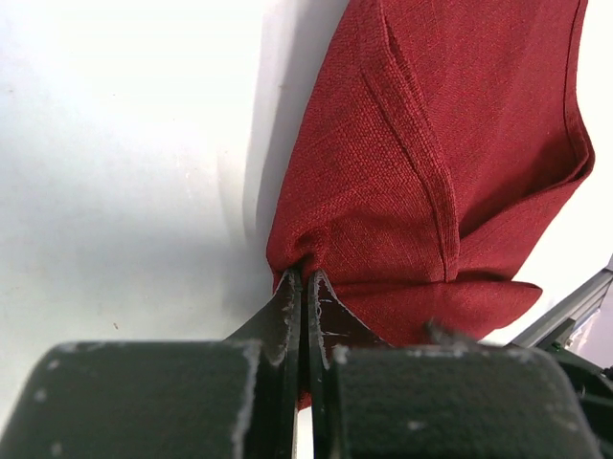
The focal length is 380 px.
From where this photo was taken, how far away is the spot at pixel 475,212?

The spot at pixel 475,212 sits about 0.234 metres away.

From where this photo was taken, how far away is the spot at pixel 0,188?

The spot at pixel 0,188 sits about 0.087 metres away.

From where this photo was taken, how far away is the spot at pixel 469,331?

The spot at pixel 469,331 sits about 0.250 metres away.

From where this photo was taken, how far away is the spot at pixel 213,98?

The spot at pixel 213,98 sits about 0.111 metres away.

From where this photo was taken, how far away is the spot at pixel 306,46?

The spot at pixel 306,46 sits about 0.124 metres away.

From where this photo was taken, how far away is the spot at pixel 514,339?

The spot at pixel 514,339 sits about 0.424 metres away.

